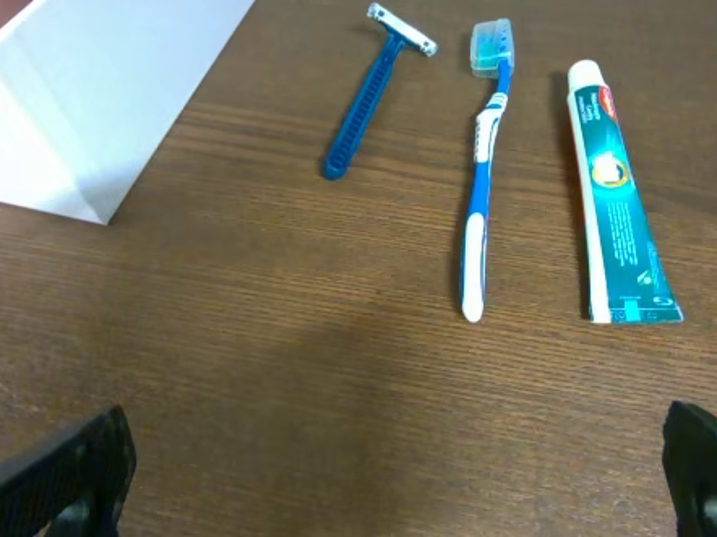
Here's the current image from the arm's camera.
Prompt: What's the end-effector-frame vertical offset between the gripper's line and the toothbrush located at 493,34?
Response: Up by 5.5 cm

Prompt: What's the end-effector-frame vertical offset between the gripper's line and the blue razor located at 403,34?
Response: Up by 5.5 cm

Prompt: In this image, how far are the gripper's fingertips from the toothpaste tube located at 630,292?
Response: Around 15.2 cm

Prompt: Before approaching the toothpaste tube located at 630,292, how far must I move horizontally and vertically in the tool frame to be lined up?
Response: Right by 9.7 cm, down by 3.4 cm

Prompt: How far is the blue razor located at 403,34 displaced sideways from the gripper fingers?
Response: Right by 0.8 cm

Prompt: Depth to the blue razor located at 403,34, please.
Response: Around 29.8 cm

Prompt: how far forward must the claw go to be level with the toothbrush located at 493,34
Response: Around 25.1 cm

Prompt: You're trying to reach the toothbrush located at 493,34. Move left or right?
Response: Right

